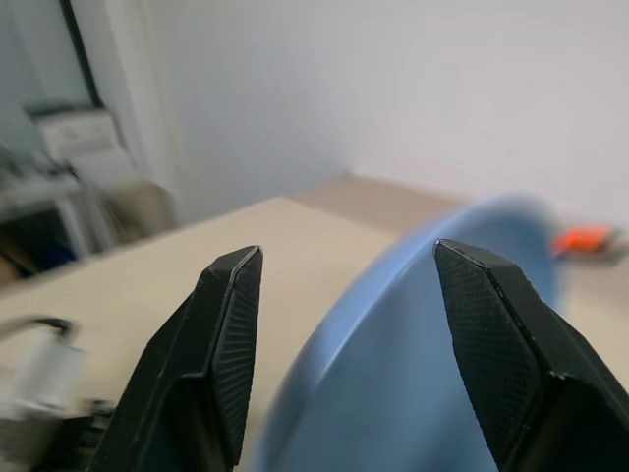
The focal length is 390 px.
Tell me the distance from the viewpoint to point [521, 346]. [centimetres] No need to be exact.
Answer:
6 cm.
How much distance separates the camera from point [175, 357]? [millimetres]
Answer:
61 mm.
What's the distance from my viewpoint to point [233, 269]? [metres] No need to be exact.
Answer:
0.08 m.
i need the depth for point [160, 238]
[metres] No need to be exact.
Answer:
0.74 m.
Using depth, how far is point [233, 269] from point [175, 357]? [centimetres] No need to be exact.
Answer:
2 cm.
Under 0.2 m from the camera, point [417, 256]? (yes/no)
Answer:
Yes.
